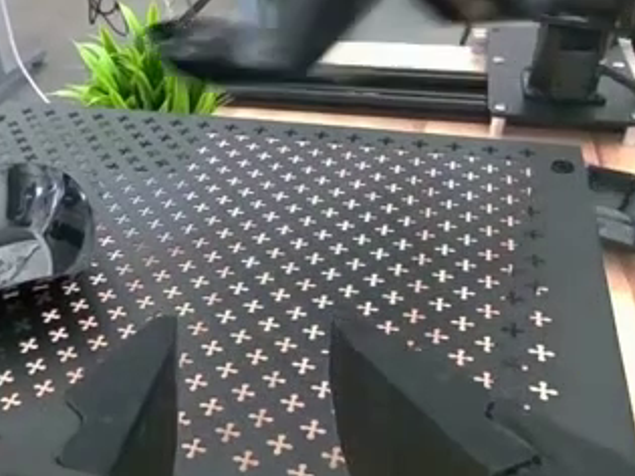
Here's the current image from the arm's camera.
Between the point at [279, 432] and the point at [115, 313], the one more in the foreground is the point at [279, 432].
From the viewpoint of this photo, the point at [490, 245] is 10.7 in away.
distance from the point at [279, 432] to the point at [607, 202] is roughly 15.0 in
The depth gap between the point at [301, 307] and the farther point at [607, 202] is 10.3 in.
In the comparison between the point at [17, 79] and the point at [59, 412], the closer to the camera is the point at [59, 412].
